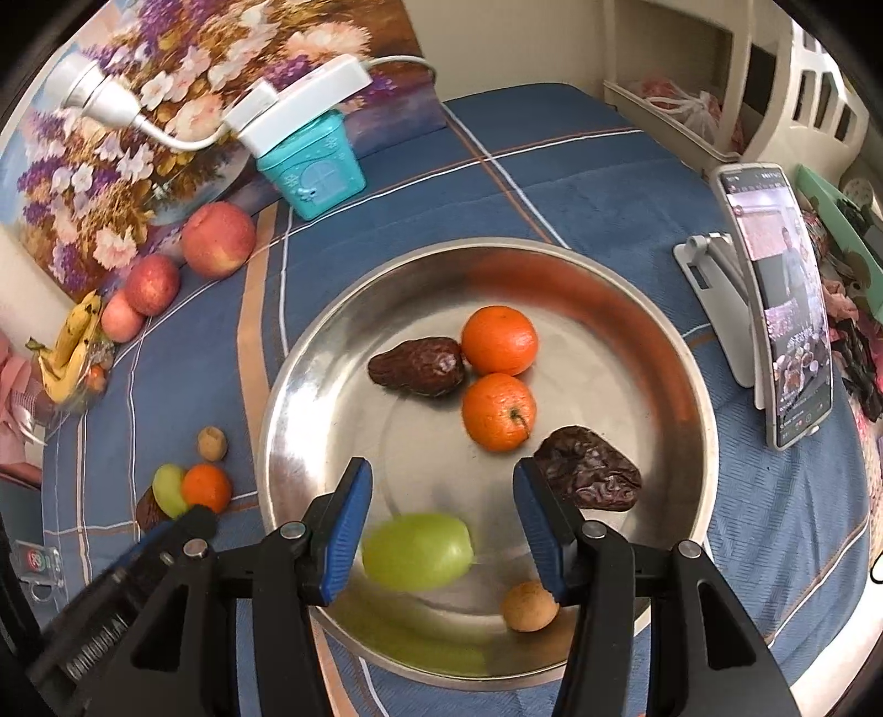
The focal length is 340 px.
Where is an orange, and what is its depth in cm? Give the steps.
Pixel: (498, 409)
Opposite edges: (475, 382), (522, 442)
Apparent span = sqrt((522 - 475)**2 + (442 - 382)**2) = 76 px
Physical span ~ 3.5 cm
Depth = focal length * physical span / apparent span = 340 * 3.5 / 76 = 15.7 cm
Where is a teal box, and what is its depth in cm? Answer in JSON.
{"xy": [314, 167], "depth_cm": 23.2}
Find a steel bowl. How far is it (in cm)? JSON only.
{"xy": [614, 369], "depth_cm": 16.5}
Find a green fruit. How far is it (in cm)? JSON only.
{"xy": [418, 551], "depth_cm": 12.3}
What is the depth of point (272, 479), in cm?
16.1
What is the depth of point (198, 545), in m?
0.061
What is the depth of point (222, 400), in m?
0.222
